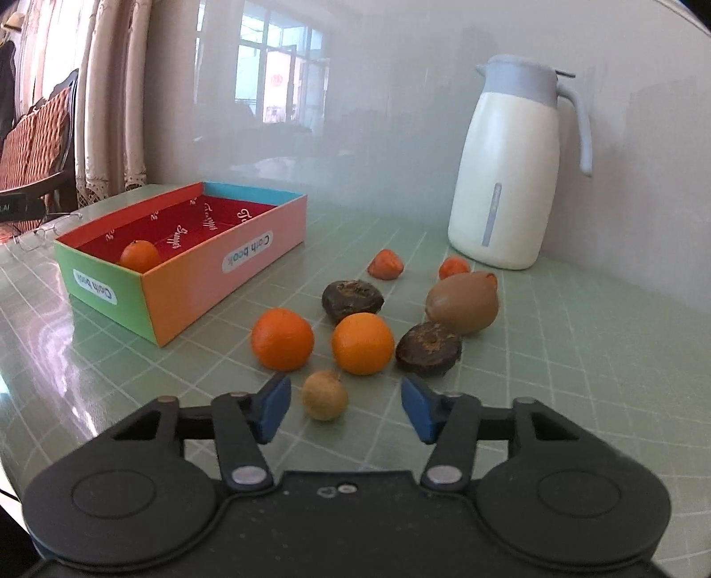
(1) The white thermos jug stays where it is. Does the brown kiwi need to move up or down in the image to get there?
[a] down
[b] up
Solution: b
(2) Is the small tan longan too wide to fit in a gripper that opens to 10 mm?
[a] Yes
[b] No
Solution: a
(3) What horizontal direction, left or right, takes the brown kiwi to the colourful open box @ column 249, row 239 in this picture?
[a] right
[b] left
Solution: b
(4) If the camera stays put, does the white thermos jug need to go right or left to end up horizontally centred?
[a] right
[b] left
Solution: b
